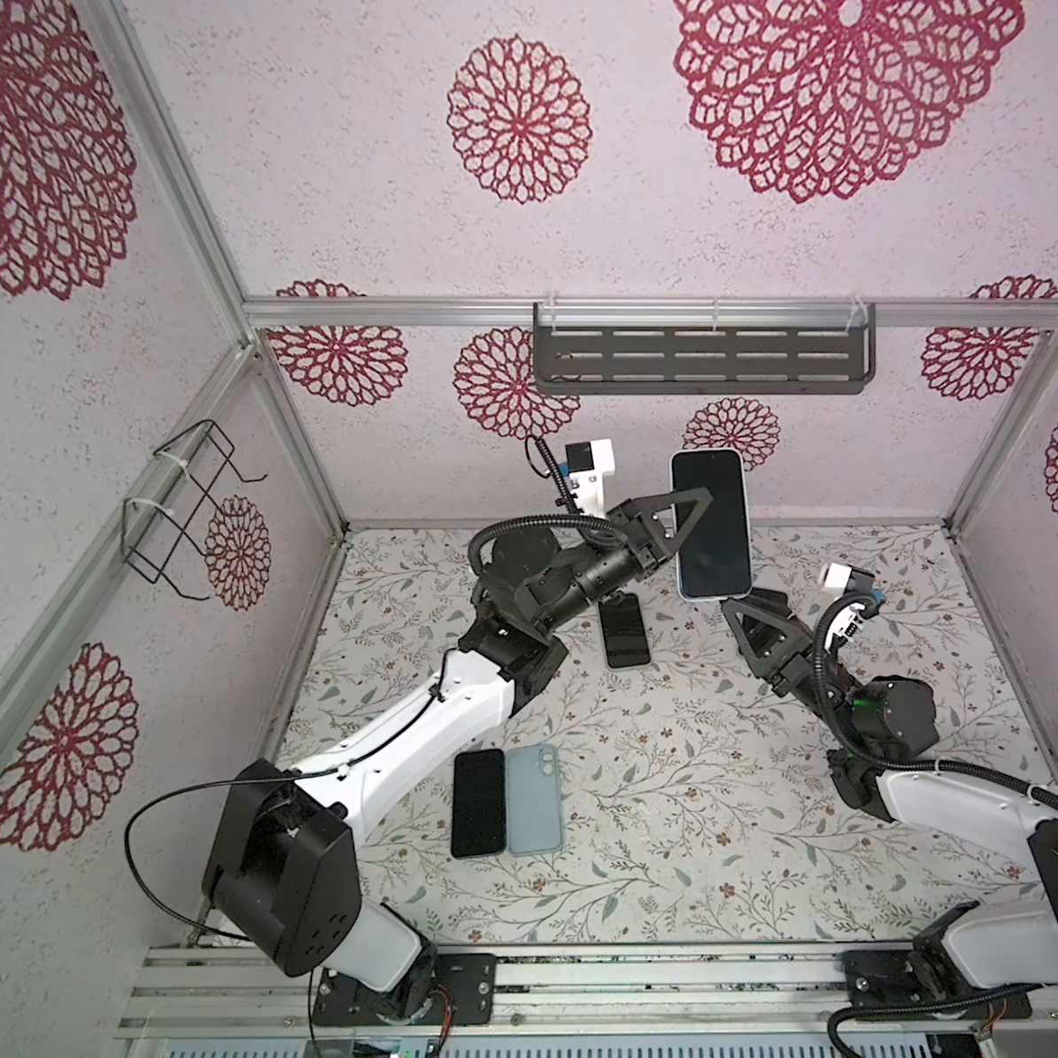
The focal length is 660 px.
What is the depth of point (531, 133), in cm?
78.5
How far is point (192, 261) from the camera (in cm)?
85.9
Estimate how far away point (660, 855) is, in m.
0.860
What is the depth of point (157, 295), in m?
0.789
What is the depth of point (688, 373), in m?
0.951
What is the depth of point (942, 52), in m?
0.730
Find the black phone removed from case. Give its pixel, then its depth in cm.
(479, 778), 91.0 cm
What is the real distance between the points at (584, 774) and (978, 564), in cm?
84.7
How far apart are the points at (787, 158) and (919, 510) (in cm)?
70.4
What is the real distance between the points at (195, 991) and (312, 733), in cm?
32.9
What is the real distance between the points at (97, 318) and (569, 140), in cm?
56.3
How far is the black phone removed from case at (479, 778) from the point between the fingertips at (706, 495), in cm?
52.3
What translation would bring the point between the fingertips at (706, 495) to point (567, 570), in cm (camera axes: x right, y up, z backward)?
-13.1, -7.7, 8.4
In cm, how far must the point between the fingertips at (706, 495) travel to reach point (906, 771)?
32.1
